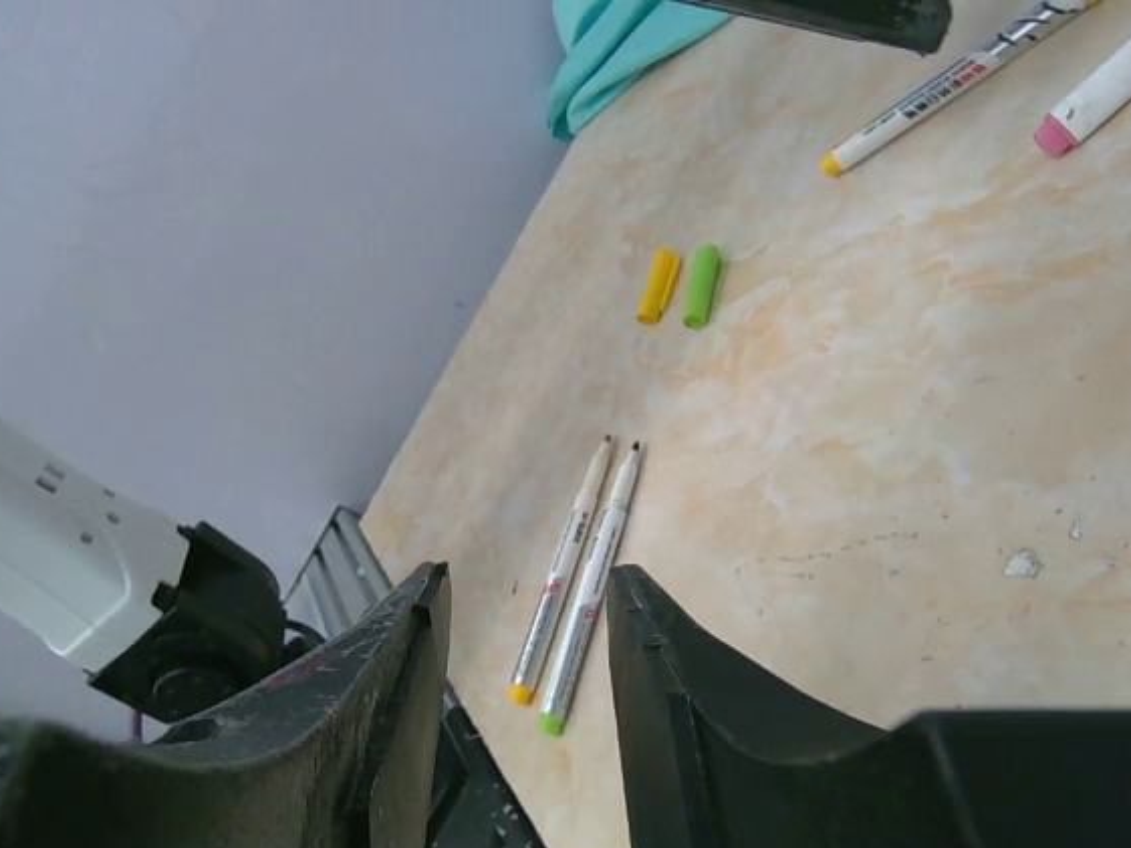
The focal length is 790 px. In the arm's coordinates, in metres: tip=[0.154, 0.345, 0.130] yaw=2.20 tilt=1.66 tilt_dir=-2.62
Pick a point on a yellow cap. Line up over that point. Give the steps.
Yellow cap: pixel (664, 272)
Spot straight below the gripper: (894, 790)
Gap right in the image ≈ -0.015 m
Gap up in the image ≈ 0.278 m
Image right, in the arm's axes = (cos(yaw), sin(yaw)) = (cos(2.20), sin(2.20)) = (-0.589, 0.808)
Image up, in the arm's axes = (-sin(yaw), cos(yaw)) = (-0.808, -0.589)
Move = gap right × image right + gap up × image up = -0.015 × (-0.589, 0.808) + 0.278 × (-0.808, -0.589) = (-0.216, -0.176) m
Target = tip + move = (0.154, 0.345) + (-0.216, -0.176) = (-0.062, 0.169) m
Length of the move = √((-0.216)² + (-0.176)²) = 0.279 m
Lined up before moving (within 0.02 m)? 0.279 ≥ 0.02, so no
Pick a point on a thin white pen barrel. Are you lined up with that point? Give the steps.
Thin white pen barrel: pixel (968, 75)
Spot straight below the gripper: (894, 790)
Gap right in the image ≈ 0.129 m
Gap up in the image ≈ 0.216 m
Image right, in the arm's axes = (cos(yaw), sin(yaw)) = (cos(2.20), sin(2.20)) = (-0.589, 0.808)
Image up, in the arm's axes = (-sin(yaw), cos(yaw)) = (-0.808, -0.589)
Move = gap right × image right + gap up × image up = 0.129 × (-0.589, 0.808) + 0.216 × (-0.808, -0.589) = (-0.251, -0.023) m
Target = tip + move = (0.154, 0.345) + (-0.251, -0.023) = (-0.097, 0.322) m
Length of the move = √((-0.251)² + (-0.023)²) = 0.252 m
Lined up (within 0.02 m)? 0.252 ≥ 0.02, so no
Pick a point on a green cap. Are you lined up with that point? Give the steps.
Green cap: pixel (704, 272)
Spot straight below the gripper: (894, 790)
Gap right in the image ≈ 0.006 m, ignoring height (the point only appears left of the landing spot because of the viewpoint)
Gap up in the image ≈ 0.246 m
Image right, in the arm's axes = (cos(yaw), sin(yaw)) = (cos(2.20), sin(2.20)) = (-0.589, 0.808)
Image up, in the arm's axes = (-sin(yaw), cos(yaw)) = (-0.808, -0.589)
Move = gap right × image right + gap up × image up = 0.006 × (-0.589, 0.808) + 0.246 × (-0.808, -0.589) = (-0.202, -0.140) m
Target = tip + move = (0.154, 0.345) + (-0.202, -0.140) = (-0.048, 0.205) m
Length of the move = √((-0.202)² + (-0.140)²) = 0.246 m
Lined up (within 0.02 m)? 0.246 ≥ 0.02, so no
